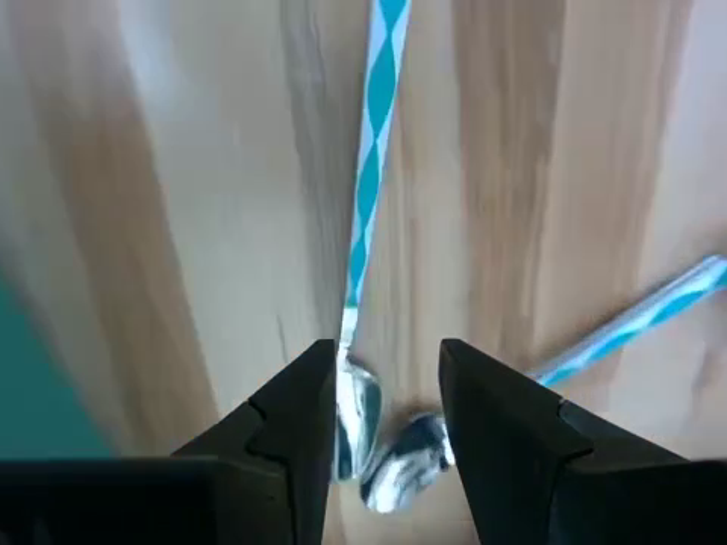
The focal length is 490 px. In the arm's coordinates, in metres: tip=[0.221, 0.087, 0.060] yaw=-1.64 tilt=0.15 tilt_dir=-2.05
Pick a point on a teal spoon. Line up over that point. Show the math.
Teal spoon: pixel (367, 241)
Spot straight below the gripper: (346, 257)
Gap right in the image ~ 0.007 m
Gap up in the image ~ 0.005 m
Image right, in the arm's axes = (cos(yaw), sin(yaw)) = (cos(-1.64), sin(-1.64)) = (-0.069, -0.998)
Image up, in the arm's axes = (-sin(yaw), cos(yaw)) = (0.998, -0.069)
Move = gap right * image right + gap up * image up = 0.007 * (-0.069, -0.998) + 0.005 * (0.998, -0.069) = (0.005, -0.007) m
Target = tip + move = (0.221, 0.087) + (0.005, -0.007) = (0.226, 0.080) m
Distance to move = sqrt(0.005**2 + (-0.007)**2) = 0.009 m
Lined up to begin with (within 0.02 m)? 0.009 < 0.02, so yes
